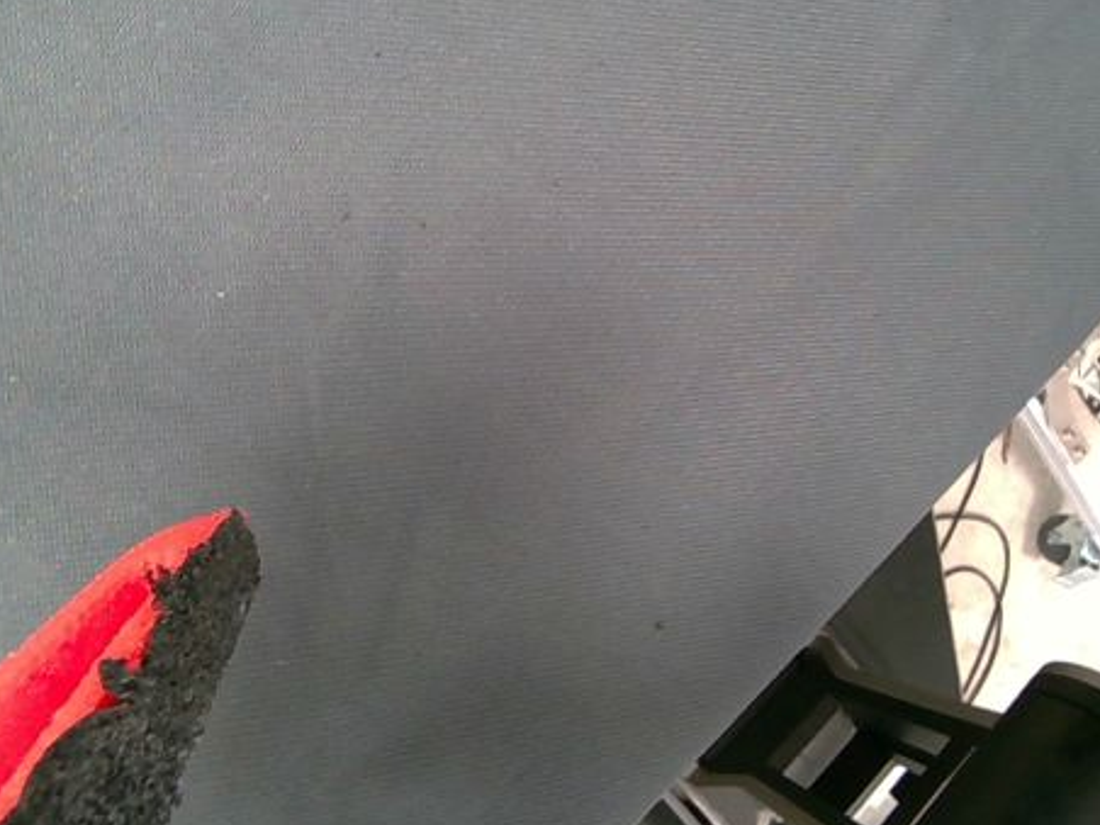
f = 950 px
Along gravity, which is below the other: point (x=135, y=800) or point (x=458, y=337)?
point (x=458, y=337)
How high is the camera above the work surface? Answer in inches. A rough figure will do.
7 inches
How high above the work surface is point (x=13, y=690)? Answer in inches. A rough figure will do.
3 inches
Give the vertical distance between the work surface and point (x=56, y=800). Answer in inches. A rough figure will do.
4 inches
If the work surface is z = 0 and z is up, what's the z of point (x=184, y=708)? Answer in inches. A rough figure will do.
3 inches
